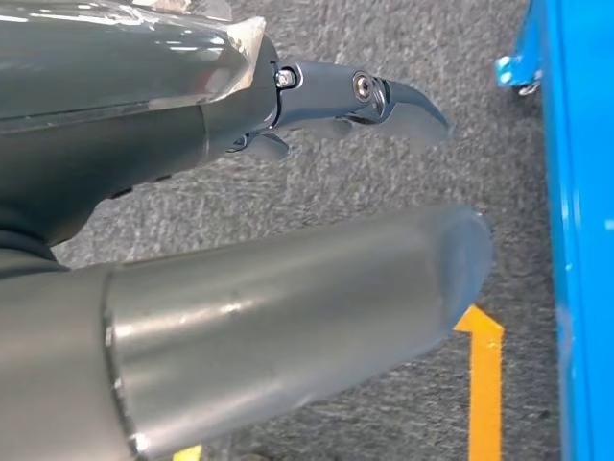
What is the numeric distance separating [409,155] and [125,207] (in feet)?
1.64

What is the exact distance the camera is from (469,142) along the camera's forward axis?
26.63 inches

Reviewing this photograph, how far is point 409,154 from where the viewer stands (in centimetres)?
68.9

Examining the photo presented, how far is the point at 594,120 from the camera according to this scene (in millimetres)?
390

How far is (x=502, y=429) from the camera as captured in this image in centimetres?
56.1

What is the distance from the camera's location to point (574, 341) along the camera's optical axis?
1.125 feet

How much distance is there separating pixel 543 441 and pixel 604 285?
32.5cm

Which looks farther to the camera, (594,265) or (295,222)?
(295,222)

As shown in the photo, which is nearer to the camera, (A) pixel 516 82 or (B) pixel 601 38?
(B) pixel 601 38

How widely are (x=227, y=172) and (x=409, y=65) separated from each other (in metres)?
0.37

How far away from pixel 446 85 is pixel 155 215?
0.55 m

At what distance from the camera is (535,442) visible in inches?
21.66

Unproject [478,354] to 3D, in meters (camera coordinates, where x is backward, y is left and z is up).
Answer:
(-0.590, -0.254, -0.184)

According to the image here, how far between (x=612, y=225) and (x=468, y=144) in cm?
34.4

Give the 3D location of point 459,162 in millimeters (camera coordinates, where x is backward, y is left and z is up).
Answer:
(-671, -254, 113)

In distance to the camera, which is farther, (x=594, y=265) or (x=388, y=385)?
(x=388, y=385)

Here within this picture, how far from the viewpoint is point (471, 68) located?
708 mm

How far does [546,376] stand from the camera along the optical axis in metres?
0.57

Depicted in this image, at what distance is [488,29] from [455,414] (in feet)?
2.15

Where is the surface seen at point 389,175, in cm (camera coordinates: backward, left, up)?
(-68.5, -14.0, 9.2)

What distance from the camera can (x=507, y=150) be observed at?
66.2 centimetres
